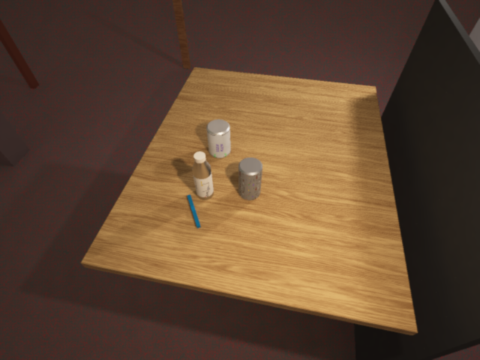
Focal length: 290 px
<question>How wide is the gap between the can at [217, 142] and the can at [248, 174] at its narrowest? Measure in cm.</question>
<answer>13.3 cm.</answer>
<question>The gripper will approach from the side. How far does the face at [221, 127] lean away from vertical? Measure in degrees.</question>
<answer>89 degrees.</answer>
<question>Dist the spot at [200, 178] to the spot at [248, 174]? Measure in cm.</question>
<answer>13.1 cm.</answer>
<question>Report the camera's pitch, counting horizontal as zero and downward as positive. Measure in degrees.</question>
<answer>50 degrees.</answer>
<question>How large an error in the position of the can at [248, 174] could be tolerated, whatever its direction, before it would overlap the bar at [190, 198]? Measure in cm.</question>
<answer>13.8 cm.</answer>
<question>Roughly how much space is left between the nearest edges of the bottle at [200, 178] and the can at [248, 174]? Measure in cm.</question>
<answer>7.6 cm.</answer>
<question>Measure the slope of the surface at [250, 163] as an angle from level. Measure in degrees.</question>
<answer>0 degrees.</answer>
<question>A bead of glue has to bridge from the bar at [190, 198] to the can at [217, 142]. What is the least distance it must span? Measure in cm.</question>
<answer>17.2 cm.</answer>
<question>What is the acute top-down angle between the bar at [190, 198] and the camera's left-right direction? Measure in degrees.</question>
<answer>70 degrees.</answer>
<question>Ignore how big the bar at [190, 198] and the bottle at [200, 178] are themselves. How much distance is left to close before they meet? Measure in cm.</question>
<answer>1.8 cm.</answer>
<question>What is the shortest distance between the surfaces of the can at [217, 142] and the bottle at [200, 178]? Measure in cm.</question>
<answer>12.3 cm.</answer>
